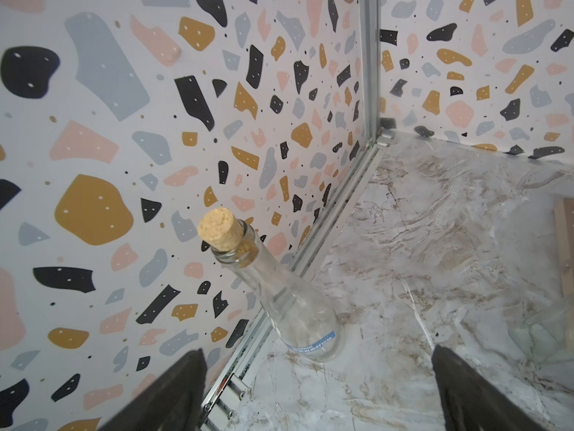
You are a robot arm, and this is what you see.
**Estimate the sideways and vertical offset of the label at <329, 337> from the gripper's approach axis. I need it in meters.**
right by 0.012 m, down by 0.148 m

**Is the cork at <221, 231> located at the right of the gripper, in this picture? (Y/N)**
N

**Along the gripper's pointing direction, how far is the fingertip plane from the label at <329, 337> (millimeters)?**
132 mm

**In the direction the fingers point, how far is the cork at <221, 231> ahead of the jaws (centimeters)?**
5.4 cm

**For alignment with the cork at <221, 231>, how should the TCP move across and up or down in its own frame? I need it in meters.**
left by 0.054 m, up by 0.025 m

